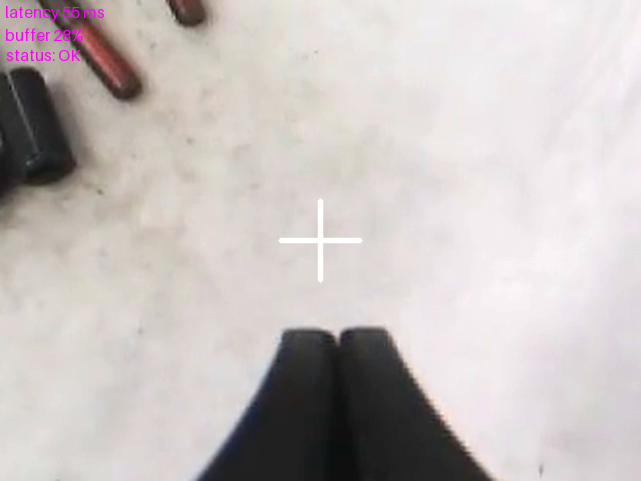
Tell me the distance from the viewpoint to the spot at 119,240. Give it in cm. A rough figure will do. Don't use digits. Twenty-nine centimetres.
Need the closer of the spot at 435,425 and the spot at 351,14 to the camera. The spot at 435,425.
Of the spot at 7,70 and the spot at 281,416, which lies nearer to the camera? The spot at 281,416.
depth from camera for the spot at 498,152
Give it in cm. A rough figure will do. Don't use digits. Twenty-six centimetres.
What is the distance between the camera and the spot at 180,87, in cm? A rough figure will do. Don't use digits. Twenty-nine centimetres.
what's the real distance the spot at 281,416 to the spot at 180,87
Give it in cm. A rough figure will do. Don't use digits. Twenty-one centimetres.
